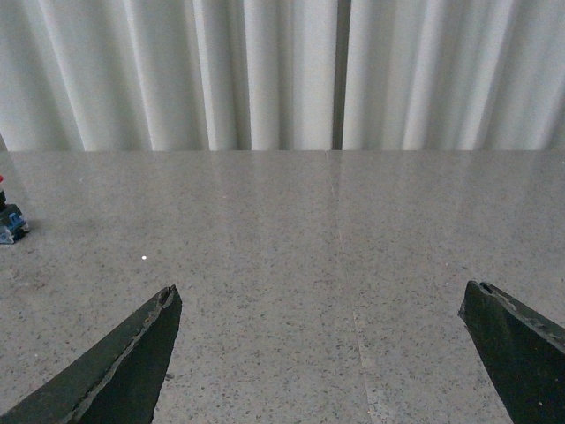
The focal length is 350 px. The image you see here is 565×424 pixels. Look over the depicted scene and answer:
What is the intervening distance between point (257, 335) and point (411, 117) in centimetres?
53.1

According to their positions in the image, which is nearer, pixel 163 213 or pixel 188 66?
pixel 163 213

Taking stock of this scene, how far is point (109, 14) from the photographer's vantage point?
62.0 centimetres

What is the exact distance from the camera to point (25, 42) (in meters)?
0.640

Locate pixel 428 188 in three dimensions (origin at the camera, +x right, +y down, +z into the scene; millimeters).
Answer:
(218, -41, 524)

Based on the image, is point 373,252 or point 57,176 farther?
point 57,176

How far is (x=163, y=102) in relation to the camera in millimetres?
672

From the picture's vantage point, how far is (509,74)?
2.046ft

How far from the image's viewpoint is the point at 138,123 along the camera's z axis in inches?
28.51

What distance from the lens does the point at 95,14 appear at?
2.013 feet

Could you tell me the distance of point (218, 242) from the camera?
405 mm

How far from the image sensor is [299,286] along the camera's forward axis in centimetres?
33.7

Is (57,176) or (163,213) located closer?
(163,213)

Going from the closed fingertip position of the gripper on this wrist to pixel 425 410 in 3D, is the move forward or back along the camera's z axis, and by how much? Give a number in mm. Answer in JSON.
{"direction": "forward", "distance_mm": 130}

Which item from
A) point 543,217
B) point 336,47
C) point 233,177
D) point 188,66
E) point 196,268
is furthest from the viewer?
point 188,66

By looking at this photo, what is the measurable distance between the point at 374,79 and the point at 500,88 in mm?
229

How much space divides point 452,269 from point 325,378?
7.37 inches

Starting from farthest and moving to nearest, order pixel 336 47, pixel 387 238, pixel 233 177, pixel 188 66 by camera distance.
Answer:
pixel 188 66, pixel 336 47, pixel 233 177, pixel 387 238

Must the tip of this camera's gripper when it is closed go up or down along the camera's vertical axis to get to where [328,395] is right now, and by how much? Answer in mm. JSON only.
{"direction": "down", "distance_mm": 101}

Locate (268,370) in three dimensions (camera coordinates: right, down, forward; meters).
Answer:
(-0.010, 0.114, 0.258)

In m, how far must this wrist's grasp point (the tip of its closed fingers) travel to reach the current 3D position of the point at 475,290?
0.045

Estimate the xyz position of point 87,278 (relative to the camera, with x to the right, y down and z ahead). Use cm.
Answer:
(-19.5, 6.3, 35.0)

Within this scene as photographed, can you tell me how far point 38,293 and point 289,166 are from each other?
399 millimetres

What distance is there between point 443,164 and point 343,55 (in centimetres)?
26.3

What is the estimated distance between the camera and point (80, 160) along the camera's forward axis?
0.646 metres

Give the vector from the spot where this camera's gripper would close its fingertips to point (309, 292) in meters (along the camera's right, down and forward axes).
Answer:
(0.017, 0.049, 0.229)

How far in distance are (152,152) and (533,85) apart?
2.333 ft
